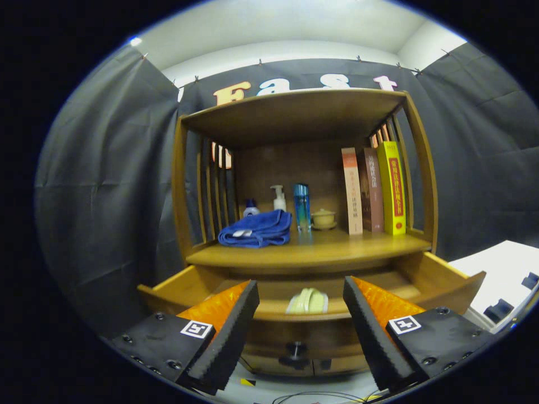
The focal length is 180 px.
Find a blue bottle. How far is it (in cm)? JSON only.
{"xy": [301, 206], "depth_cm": 65.7}
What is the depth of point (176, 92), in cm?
100.5
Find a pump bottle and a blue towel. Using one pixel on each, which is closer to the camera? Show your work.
Pump bottle: pixel (278, 198), depth ≈ 68.8 cm
Blue towel: pixel (257, 229), depth ≈ 48.2 cm
Compare the depths: 48.2 < 68.8
Closer: blue towel
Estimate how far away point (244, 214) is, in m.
0.692
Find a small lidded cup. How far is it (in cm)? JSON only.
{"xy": [323, 219], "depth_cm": 62.4}
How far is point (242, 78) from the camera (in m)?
1.089
